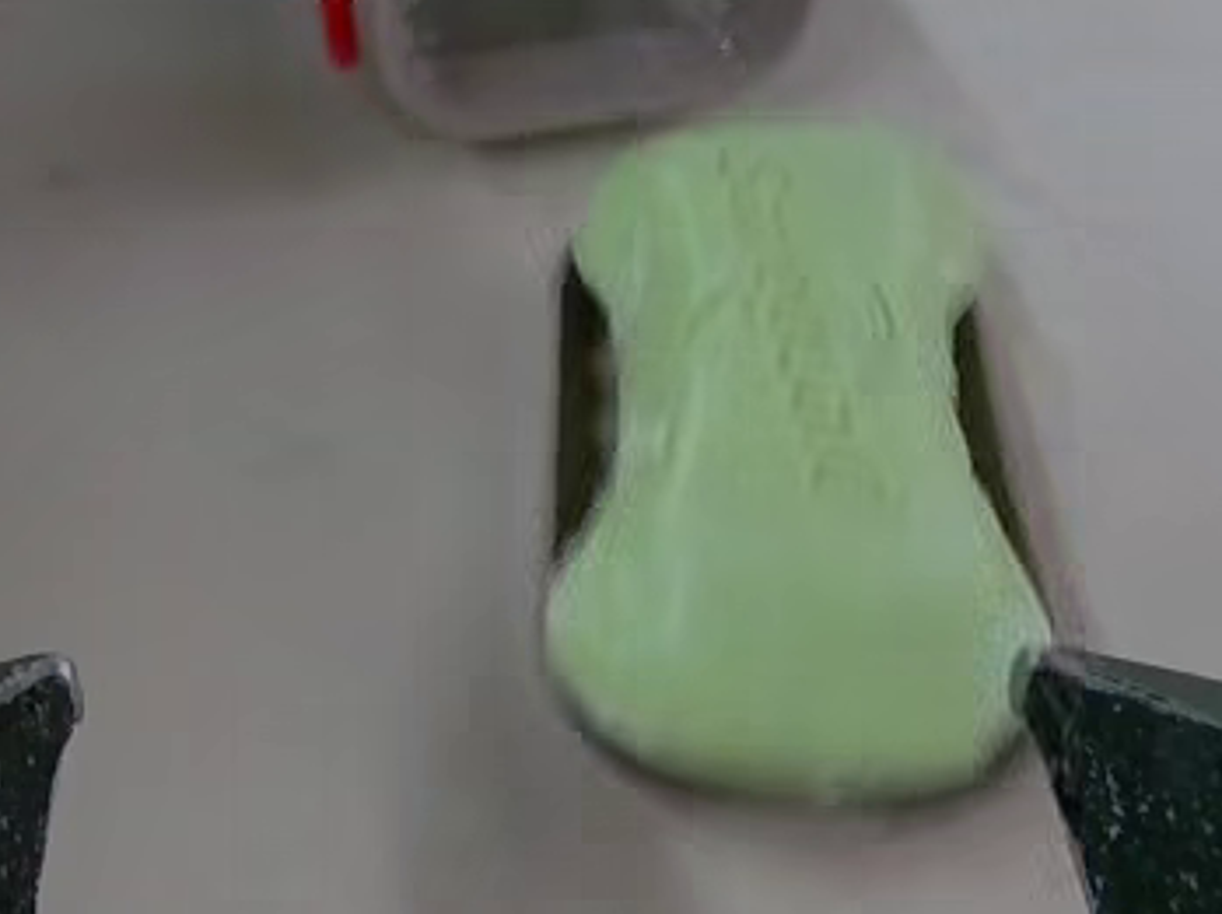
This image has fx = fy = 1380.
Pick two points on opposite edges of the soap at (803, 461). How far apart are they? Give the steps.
Real span ~ 5.8 cm
Edge pixels: (559, 447), (1007, 473)
Span in pixels = sqrt((1007 - 559)**2 + (473 - 447)**2) = 449 px
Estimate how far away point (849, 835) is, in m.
0.150
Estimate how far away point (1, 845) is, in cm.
8.9
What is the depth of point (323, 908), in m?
0.146
